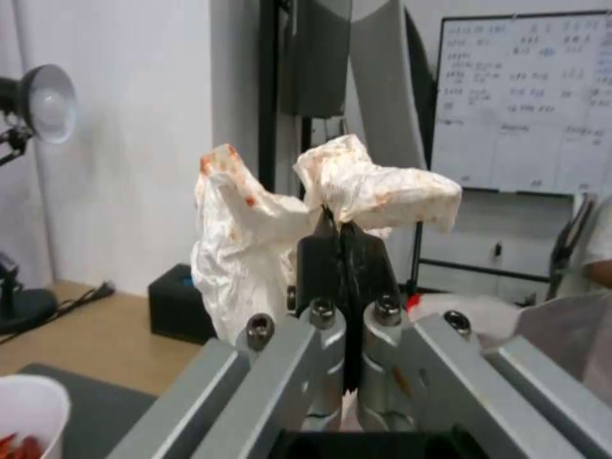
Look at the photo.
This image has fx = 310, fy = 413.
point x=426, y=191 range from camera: 13.9 cm
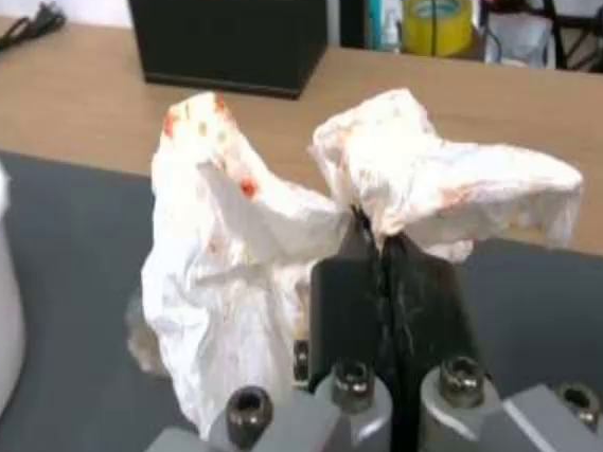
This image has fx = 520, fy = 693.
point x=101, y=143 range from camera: 54.9 cm
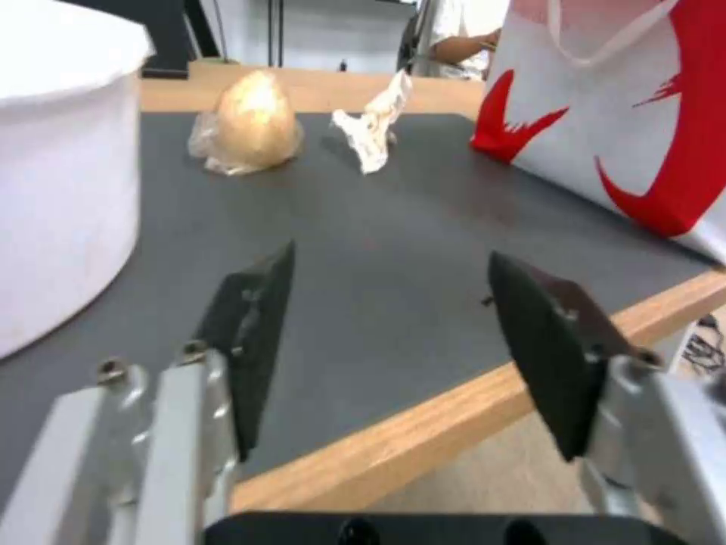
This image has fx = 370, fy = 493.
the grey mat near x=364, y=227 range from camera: 29.8 cm
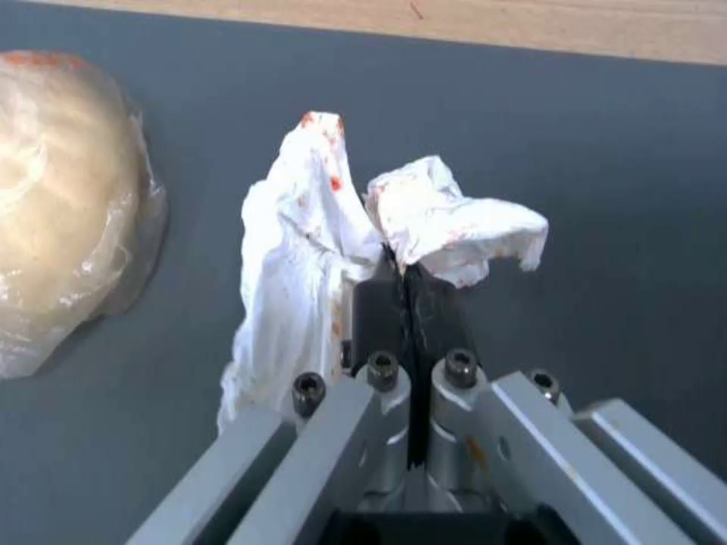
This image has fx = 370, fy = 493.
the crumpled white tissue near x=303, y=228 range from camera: 12.2 cm
